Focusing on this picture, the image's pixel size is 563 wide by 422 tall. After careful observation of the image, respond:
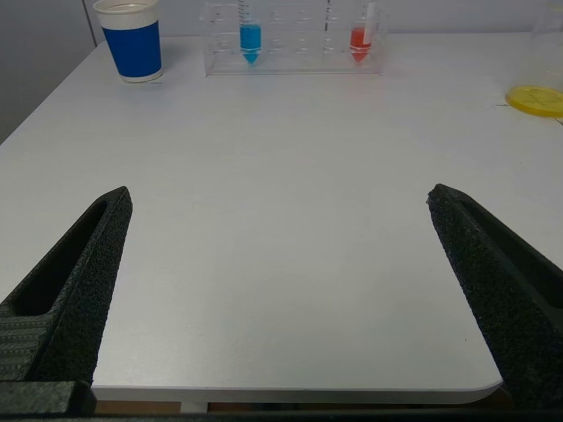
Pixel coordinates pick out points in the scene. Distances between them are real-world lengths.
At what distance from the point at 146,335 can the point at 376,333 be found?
138mm

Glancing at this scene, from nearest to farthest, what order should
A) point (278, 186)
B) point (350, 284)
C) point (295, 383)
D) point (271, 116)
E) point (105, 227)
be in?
point (105, 227) → point (295, 383) → point (350, 284) → point (278, 186) → point (271, 116)

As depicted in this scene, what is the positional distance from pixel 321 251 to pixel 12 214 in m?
0.256

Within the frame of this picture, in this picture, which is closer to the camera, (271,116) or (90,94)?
(271,116)

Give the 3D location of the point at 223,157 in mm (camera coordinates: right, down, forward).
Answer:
(-57, -52, 364)

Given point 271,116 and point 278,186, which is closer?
point 278,186

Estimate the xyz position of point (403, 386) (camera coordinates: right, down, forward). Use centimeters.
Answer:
(6.5, 9.4, 20.8)

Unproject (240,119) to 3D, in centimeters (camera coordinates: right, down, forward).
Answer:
(-4.7, -10.1, 41.8)

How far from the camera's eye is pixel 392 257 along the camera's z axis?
0.902 feet

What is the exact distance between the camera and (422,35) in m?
0.646

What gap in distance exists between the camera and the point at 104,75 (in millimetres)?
507

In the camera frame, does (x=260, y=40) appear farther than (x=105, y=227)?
Yes

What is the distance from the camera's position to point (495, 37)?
0.641 meters

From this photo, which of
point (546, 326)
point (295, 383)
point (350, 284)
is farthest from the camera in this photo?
point (350, 284)

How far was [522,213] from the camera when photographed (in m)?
0.312

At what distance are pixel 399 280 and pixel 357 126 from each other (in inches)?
8.07

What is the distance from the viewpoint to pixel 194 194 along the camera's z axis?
32.1 centimetres

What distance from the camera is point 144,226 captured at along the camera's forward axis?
0.292 m

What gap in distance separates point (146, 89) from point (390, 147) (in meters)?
0.312

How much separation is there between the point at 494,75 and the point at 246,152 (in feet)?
1.218

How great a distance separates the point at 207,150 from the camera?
373mm

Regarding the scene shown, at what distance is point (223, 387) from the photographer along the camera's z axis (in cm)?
20.4

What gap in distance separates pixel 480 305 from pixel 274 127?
335mm
